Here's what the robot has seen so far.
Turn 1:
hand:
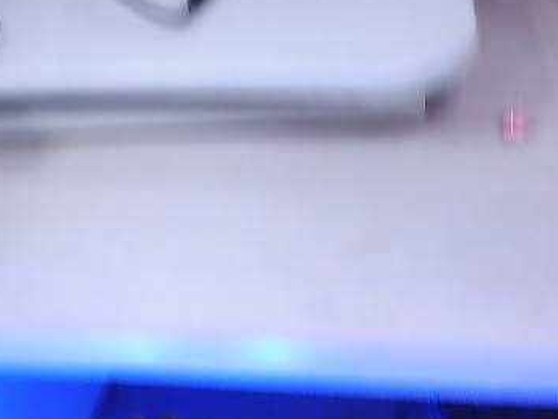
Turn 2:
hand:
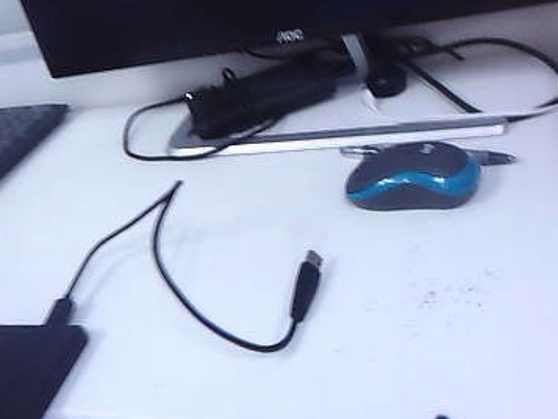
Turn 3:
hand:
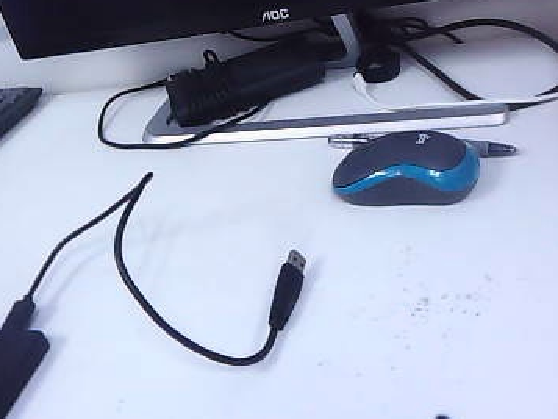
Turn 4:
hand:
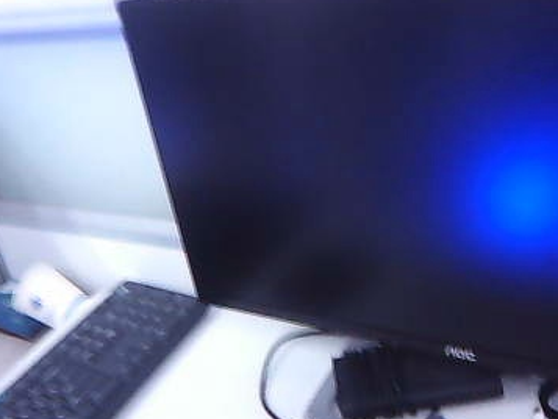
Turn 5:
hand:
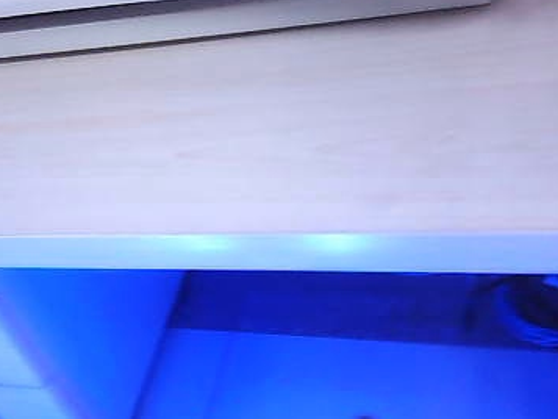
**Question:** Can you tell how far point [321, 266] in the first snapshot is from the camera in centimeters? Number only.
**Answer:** 34.7

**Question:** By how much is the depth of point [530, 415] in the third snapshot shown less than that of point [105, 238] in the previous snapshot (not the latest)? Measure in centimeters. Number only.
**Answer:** 58.0

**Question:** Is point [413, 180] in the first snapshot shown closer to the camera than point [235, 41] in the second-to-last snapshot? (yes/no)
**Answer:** Yes.

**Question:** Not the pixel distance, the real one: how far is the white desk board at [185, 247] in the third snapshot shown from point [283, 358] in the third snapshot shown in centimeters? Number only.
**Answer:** 13.5

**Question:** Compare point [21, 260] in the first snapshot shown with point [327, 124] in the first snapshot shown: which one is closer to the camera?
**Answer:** point [21, 260] in the first snapshot shown

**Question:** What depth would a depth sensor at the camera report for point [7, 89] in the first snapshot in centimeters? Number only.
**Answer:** 43.5

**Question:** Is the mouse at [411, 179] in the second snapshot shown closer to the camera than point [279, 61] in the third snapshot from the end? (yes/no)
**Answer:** Yes.

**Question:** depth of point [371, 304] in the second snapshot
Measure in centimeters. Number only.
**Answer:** 45.6

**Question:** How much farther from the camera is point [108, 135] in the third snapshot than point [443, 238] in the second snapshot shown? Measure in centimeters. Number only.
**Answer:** 18.8

